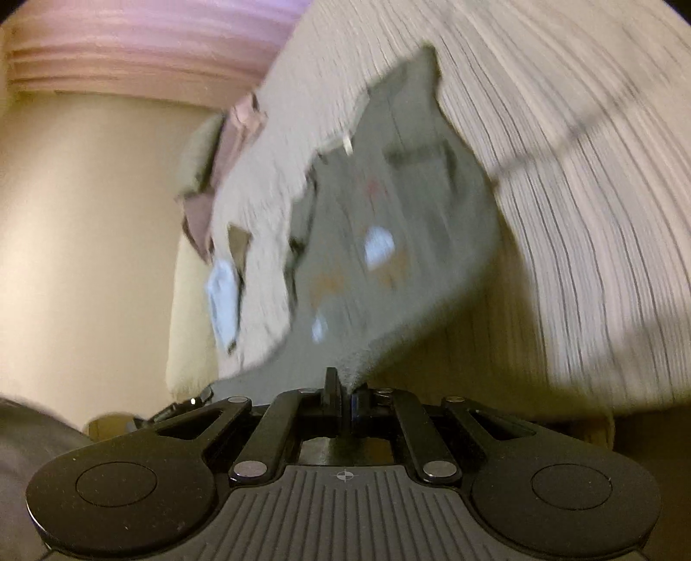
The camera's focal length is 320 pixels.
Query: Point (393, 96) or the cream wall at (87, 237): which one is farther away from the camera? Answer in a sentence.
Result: Between point (393, 96) and the cream wall at (87, 237), the more distant from the lens is the cream wall at (87, 237).
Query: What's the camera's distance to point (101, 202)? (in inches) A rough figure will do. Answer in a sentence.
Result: Looking through the camera, point (101, 202) is about 56 inches away.
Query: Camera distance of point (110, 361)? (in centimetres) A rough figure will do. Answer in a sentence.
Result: Looking through the camera, point (110, 361) is about 136 centimetres away.
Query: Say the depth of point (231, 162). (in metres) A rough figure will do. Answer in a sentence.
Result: Point (231, 162) lies at roughly 1.22 metres from the camera.
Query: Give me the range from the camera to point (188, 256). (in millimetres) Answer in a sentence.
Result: From where the picture was taken, point (188, 256) is about 1549 millimetres away.
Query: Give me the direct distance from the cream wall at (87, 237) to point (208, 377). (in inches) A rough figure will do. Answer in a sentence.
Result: The distance separating the cream wall at (87, 237) and point (208, 377) is roughly 42 inches.
